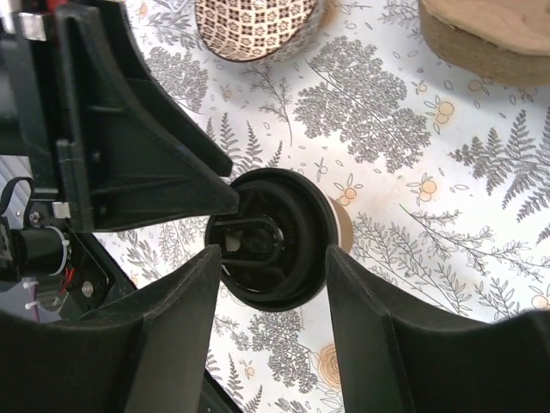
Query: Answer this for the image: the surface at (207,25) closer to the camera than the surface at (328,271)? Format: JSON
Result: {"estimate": false}
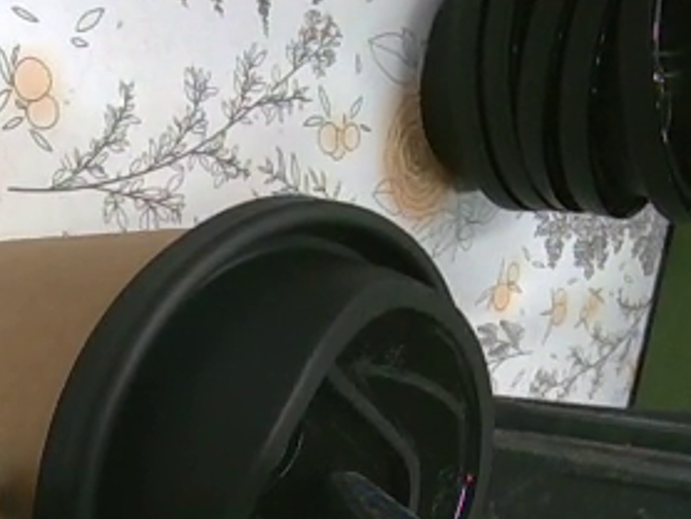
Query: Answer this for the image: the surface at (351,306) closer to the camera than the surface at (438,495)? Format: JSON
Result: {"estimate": true}
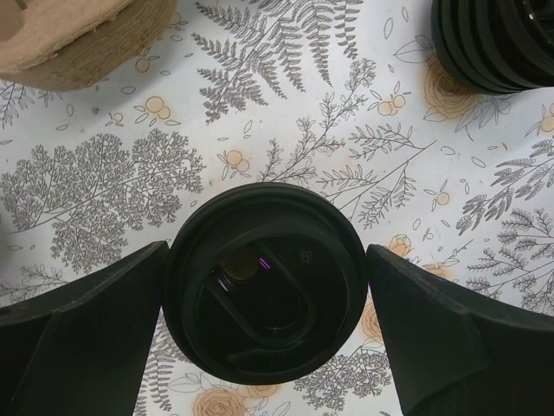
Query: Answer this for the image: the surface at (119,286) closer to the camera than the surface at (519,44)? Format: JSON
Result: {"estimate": true}
